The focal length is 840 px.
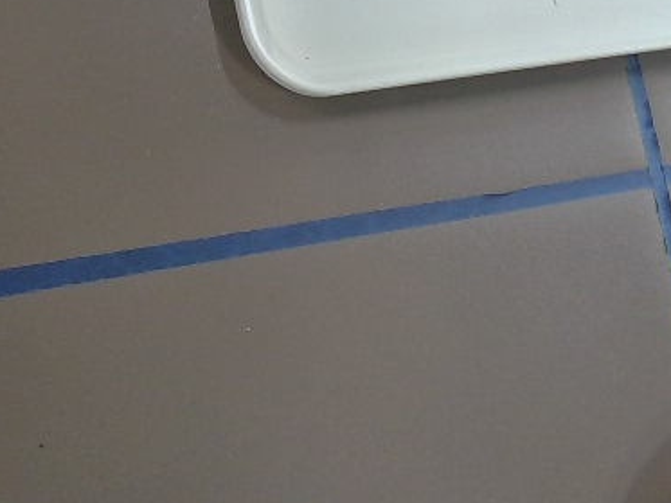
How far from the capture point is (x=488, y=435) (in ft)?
1.241

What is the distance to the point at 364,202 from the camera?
36.2cm

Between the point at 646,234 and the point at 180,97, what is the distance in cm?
24.4

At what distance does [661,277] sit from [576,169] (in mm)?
71

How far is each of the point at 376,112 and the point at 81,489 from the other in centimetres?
19.6

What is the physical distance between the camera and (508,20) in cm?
40.1

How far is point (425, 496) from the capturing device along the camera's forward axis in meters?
0.362

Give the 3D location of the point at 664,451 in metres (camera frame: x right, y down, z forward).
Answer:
(0.158, 0.097, 0.420)

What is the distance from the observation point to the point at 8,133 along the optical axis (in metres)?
0.301

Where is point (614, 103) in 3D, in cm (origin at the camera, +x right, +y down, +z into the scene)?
(14.0, -7.5, 42.7)

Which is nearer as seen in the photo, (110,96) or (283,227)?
(110,96)

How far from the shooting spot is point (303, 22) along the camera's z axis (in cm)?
35.5

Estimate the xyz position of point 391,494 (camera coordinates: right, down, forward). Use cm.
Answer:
(2.3, 10.1, 35.5)

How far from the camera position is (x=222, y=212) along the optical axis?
0.334 m

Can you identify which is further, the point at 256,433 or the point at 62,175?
the point at 256,433

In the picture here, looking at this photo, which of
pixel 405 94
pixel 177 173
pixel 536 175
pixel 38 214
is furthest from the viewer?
pixel 536 175

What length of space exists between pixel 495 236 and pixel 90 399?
193 mm

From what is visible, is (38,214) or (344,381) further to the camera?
(344,381)

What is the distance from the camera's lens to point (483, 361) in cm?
38.0

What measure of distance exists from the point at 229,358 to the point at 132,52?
0.416ft

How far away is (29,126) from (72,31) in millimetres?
42

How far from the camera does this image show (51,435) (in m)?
0.300

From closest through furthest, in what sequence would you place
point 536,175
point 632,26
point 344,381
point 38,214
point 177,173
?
point 38,214 < point 177,173 < point 344,381 < point 536,175 < point 632,26
